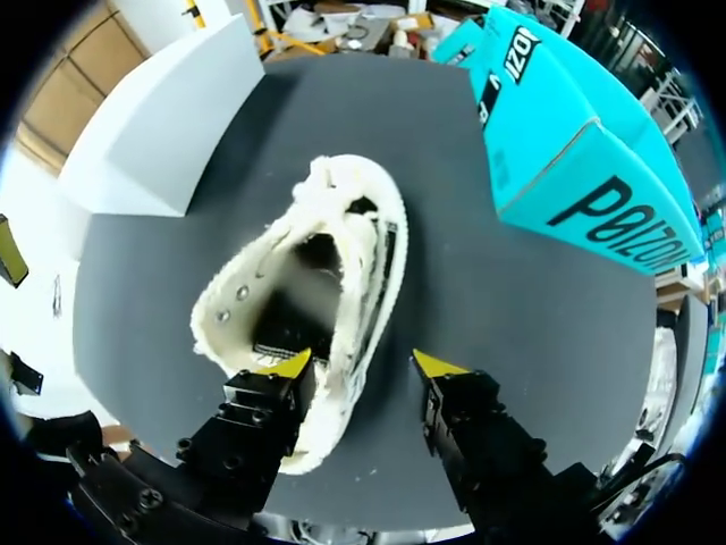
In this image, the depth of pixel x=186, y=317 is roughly 0.20 meters.
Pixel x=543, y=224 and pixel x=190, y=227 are 0.39 meters apart.
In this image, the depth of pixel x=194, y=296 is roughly 0.21 meters.
